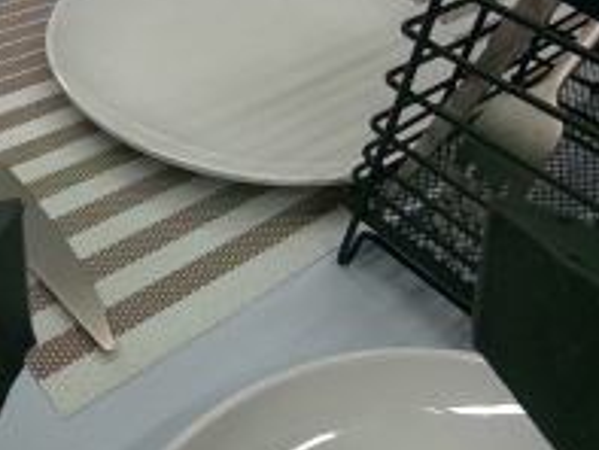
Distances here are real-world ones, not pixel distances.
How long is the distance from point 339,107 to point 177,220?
0.102m

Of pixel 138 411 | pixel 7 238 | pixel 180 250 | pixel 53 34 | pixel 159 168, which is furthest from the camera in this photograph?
pixel 53 34

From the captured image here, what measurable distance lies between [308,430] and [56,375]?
77 mm

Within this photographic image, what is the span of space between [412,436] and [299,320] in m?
0.054

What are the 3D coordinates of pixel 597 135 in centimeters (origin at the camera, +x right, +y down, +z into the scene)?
(7.0, -2.2, 16.7)

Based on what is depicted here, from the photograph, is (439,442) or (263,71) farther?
(263,71)

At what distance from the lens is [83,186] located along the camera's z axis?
9.86 inches

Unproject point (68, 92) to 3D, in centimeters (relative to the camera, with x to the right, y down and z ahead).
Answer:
(-9.6, -5.5, 26.1)

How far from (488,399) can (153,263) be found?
116 mm

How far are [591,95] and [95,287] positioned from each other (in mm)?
274

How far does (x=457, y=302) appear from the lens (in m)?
0.237

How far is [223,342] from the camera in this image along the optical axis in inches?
8.53

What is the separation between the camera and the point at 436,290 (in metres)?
0.246

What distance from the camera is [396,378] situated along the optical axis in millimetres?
196

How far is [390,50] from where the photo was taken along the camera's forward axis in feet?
1.145

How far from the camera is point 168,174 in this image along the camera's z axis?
265 mm

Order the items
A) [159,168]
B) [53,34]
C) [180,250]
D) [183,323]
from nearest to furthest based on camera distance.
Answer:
[183,323]
[180,250]
[159,168]
[53,34]

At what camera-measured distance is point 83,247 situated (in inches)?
9.07

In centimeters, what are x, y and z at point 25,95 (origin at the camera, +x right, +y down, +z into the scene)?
(-12.4, -5.9, 28.3)

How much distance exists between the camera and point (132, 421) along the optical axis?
19.2cm

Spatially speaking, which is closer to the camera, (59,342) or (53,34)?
(59,342)

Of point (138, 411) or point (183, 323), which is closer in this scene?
point (138, 411)

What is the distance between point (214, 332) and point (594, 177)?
0.619ft
